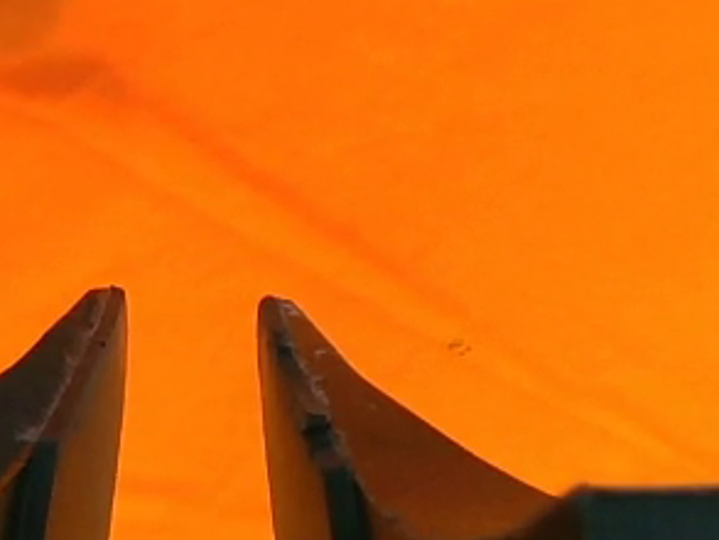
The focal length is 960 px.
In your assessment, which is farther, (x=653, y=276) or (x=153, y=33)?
(x=653, y=276)

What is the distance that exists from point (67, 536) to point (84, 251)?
0.122 m

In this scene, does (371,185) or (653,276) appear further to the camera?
(653,276)

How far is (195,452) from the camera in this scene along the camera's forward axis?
0.803 ft

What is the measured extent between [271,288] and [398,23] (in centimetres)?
6.8

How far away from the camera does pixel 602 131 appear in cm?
24.6

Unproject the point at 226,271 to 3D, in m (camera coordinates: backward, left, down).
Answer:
(-0.219, 0.031, 0.000)

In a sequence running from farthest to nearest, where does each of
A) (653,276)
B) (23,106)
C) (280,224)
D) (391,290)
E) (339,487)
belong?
1. (653,276)
2. (391,290)
3. (280,224)
4. (23,106)
5. (339,487)

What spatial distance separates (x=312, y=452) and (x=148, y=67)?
117 millimetres

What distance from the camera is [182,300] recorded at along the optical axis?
218 millimetres

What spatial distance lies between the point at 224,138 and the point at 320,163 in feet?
0.081

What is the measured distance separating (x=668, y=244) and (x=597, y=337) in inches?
1.29

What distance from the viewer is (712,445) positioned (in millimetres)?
343

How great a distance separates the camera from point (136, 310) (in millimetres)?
213

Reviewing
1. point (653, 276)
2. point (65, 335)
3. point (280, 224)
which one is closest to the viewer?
point (65, 335)

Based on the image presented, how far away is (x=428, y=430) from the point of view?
0.096 m

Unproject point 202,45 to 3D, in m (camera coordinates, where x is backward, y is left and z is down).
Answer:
(-0.185, 0.031, -0.045)

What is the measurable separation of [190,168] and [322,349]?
0.092 m

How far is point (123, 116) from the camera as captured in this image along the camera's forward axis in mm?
186

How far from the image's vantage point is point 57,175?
18.7cm

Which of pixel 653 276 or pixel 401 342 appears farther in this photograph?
pixel 653 276

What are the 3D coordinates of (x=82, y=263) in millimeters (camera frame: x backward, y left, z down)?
(-200, 59, -1)

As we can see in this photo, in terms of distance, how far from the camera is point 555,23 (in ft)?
0.728
